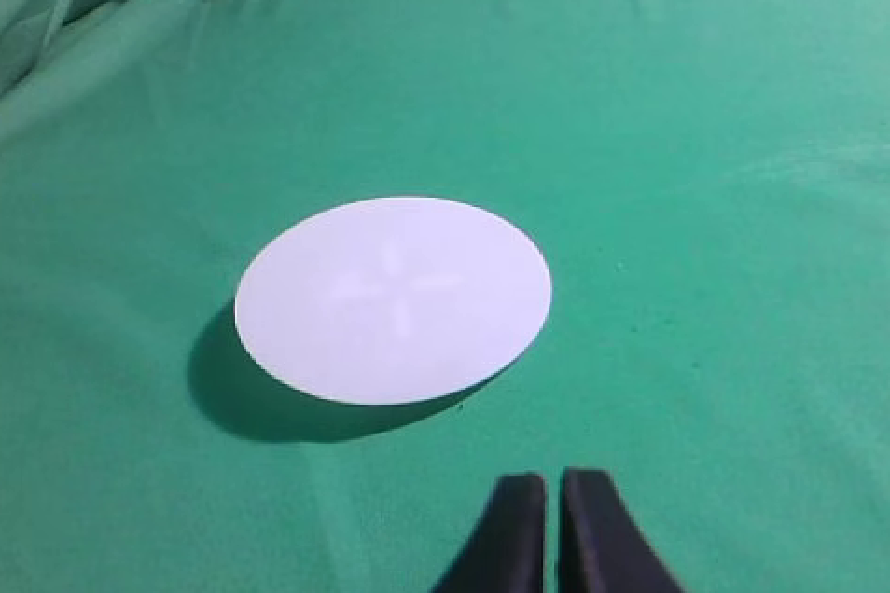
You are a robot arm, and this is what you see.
### distance from camera to the flat white round plate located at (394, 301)? Answer in a sentence.
Relative to the camera, the flat white round plate sits at a depth of 345 millimetres.

### Which way should the end effector shift to line up with the flat white round plate, left or right? Answer in a sentence.
From the hand's current position, the flat white round plate is to the left.

